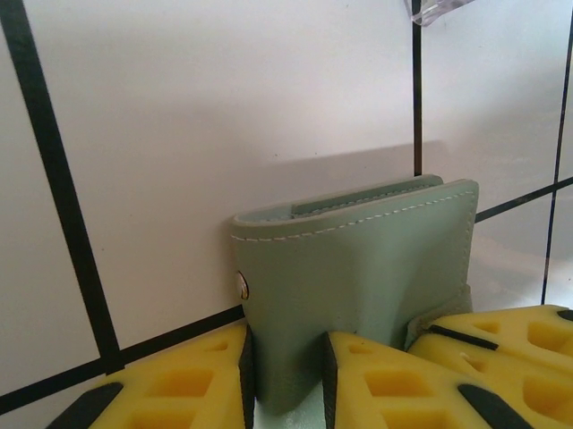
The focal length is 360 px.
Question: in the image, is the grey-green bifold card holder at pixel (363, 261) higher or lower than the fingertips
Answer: higher

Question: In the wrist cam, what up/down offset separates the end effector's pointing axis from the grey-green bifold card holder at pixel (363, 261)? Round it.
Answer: 0.02 m up

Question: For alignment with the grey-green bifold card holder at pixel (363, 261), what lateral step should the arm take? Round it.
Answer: 0.02 m to the right

